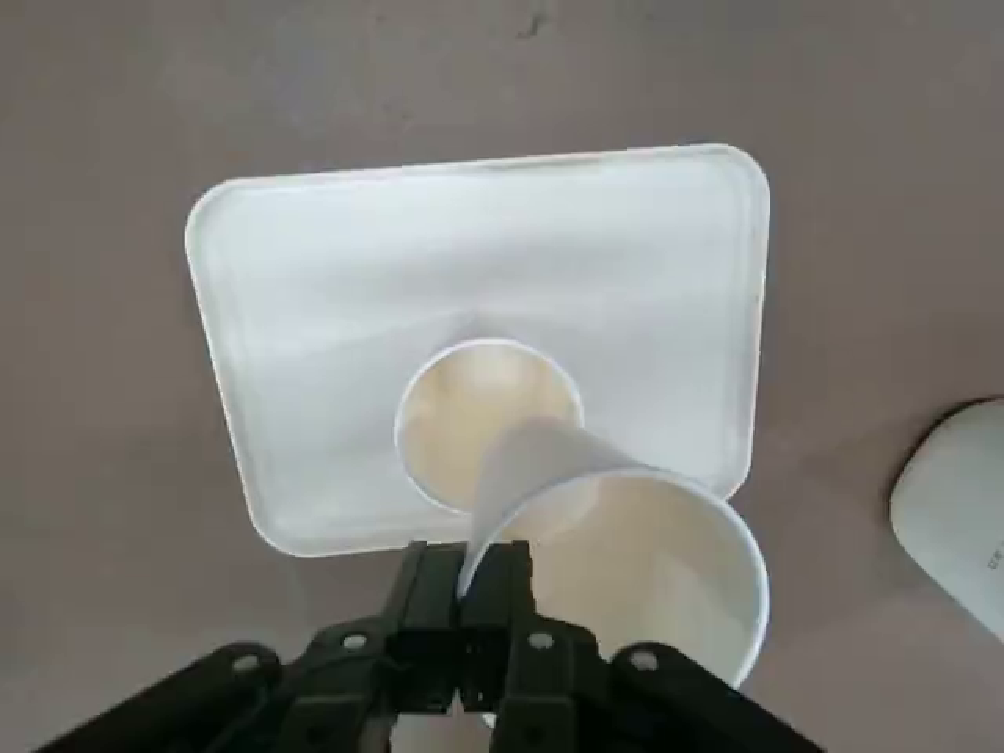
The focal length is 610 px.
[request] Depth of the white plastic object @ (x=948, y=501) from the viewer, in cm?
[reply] 35.5
